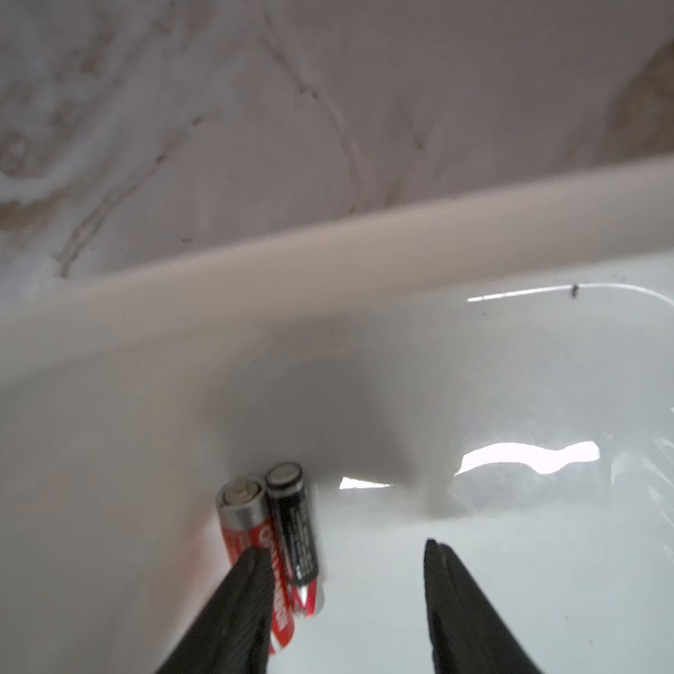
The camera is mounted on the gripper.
(1) lateral/vertical alignment correction for the red cylindrical battery at [245, 520]
In inches, please. A rough figure will do. Answer in JSON. Positive means right and down.
Solution: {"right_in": -1, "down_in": 0}
(2) From the wrist camera, does the black cylindrical battery at [296, 524] show up left or right of the gripper? Answer in JSON.
Solution: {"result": "left"}
(3) Give me the range from the camera to the black cylindrical battery at [296, 524]. In inches, please. A rough figure will do. Answer in JSON.
Solution: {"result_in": 4}
